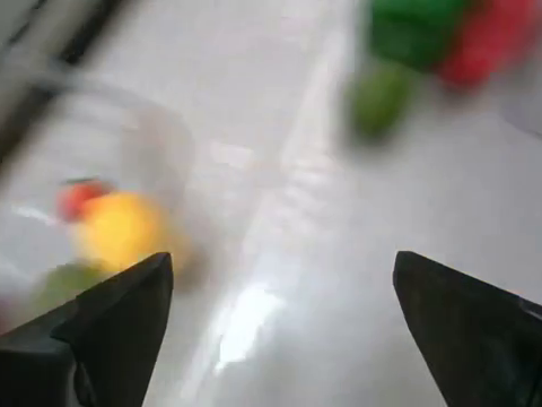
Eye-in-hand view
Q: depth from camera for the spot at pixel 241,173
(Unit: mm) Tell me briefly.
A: Measured from the camera, the spot at pixel 241,173 is 267 millimetres away.
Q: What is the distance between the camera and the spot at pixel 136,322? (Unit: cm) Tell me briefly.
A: The spot at pixel 136,322 appears at a camera distance of 7.9 centimetres.
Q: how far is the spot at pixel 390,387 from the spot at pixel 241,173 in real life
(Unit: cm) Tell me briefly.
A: The spot at pixel 241,173 and the spot at pixel 390,387 are 16.4 centimetres apart.
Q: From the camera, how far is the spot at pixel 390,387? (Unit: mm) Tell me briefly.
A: The spot at pixel 390,387 appears at a camera distance of 207 millimetres.
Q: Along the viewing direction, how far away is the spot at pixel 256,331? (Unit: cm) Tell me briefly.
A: From the viewpoint of this photo, the spot at pixel 256,331 is 22.4 centimetres away.
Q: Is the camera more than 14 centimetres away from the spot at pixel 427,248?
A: yes
